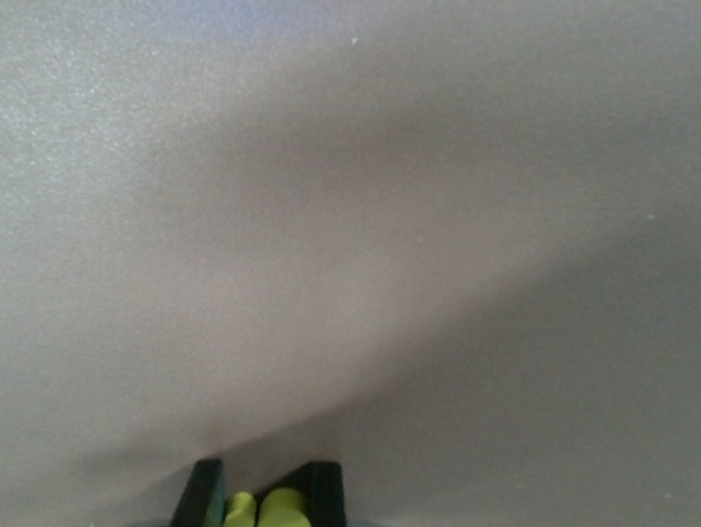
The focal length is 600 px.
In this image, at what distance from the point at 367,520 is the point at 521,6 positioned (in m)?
0.13

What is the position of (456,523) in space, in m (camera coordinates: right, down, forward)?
(0.028, 0.070, 0.162)

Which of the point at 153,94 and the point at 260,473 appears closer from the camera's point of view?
the point at 153,94

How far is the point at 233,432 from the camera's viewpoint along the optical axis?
15.2 centimetres

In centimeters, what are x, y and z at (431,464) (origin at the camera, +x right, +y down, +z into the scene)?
(2.1, 5.2, 15.7)

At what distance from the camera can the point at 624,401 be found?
0.515 feet

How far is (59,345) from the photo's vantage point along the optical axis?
144 mm

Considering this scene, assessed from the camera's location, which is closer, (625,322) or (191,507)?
(191,507)

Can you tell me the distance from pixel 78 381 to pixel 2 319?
0.02m

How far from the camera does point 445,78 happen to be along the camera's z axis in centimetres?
13.7

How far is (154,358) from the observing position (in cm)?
14.7

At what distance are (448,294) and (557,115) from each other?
0.156 ft

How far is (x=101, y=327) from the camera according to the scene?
0.14 meters

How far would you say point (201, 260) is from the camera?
14.2 centimetres

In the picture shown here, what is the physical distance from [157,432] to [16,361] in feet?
0.13

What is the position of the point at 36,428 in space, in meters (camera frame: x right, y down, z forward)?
(-0.081, 0.043, 0.149)

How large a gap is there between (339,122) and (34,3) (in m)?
0.07

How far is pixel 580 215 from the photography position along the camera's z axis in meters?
0.15

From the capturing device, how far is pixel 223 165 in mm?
138

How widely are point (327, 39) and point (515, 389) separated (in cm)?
9.6
